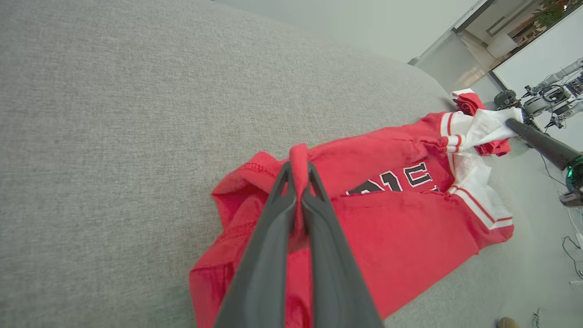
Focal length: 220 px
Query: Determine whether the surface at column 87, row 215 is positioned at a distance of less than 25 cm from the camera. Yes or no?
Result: yes
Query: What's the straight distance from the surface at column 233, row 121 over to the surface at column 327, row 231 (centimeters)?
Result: ~14.6 cm
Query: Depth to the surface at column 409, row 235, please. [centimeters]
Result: ~22.1 cm
